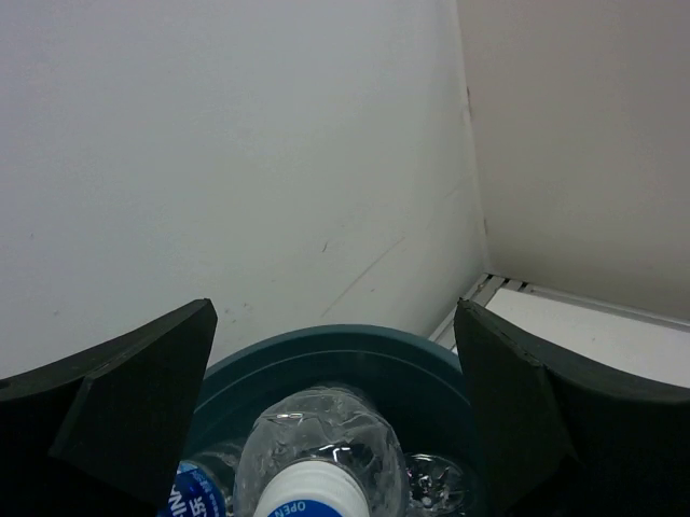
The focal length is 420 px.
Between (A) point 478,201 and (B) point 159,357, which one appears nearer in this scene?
(B) point 159,357

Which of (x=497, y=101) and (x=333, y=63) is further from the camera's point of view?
(x=497, y=101)

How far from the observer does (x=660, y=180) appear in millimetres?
522

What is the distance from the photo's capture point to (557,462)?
76mm

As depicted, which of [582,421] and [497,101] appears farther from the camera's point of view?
[497,101]

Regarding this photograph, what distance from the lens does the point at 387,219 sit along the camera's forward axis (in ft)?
1.750

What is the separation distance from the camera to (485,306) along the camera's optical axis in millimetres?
647

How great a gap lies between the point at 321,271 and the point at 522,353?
1.246ft

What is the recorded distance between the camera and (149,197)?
1.057 ft

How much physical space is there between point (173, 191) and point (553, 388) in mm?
322

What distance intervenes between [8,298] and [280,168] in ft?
0.769

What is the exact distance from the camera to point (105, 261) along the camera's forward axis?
1.007 ft

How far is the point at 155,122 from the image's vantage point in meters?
0.316

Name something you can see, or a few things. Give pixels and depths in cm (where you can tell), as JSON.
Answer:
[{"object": "bin", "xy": [357, 338], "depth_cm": 27.4}, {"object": "blue-labelled bottle", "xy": [193, 495]}, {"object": "clear bottle", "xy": [319, 452]}]

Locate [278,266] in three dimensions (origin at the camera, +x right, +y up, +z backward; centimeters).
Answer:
(-7.0, -0.8, -42.3)

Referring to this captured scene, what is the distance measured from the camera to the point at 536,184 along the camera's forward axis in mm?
627

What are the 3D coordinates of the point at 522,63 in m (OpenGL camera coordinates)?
(0.228, 0.258, -0.552)

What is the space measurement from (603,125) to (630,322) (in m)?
0.257
